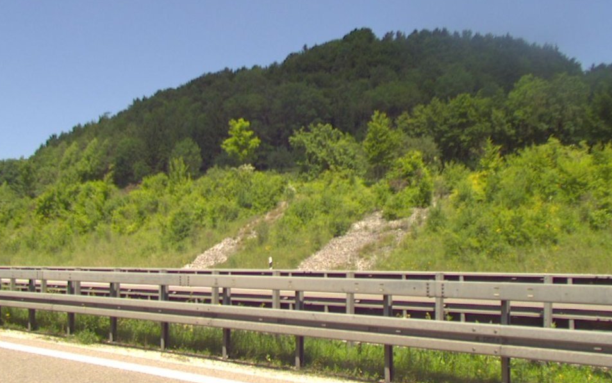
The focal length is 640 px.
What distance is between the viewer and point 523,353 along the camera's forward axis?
6.30 meters

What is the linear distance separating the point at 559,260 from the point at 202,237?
24434 millimetres

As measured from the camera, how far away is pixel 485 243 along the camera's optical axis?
31.1 metres

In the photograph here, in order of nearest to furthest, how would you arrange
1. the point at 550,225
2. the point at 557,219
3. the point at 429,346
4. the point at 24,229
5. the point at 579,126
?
the point at 429,346 → the point at 550,225 → the point at 557,219 → the point at 24,229 → the point at 579,126

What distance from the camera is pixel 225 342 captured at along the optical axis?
31.0 feet

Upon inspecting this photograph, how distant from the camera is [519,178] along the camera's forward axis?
3608cm

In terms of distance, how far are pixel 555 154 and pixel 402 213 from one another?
30.2 feet

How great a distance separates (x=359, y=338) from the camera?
24.1 ft

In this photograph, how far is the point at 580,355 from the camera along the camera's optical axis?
5992 millimetres

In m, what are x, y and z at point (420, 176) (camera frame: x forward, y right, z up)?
(42.29, 7.19, 0.89)

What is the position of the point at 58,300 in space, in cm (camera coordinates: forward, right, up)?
(1082, -438, -186)

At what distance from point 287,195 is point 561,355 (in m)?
38.7

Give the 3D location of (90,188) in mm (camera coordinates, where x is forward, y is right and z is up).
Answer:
(62947, -21812, 359)

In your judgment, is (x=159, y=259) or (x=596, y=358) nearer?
(x=596, y=358)

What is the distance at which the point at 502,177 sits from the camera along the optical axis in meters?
36.9

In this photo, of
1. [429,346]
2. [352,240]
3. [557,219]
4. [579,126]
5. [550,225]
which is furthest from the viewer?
[579,126]

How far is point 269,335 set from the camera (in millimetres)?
8766

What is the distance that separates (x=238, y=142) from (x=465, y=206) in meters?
23.6

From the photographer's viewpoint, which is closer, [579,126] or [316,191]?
[316,191]

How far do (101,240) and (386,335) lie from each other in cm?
4828

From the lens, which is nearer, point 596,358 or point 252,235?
point 596,358

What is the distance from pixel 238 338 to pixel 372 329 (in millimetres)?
2501

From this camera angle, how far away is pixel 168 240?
4600 cm
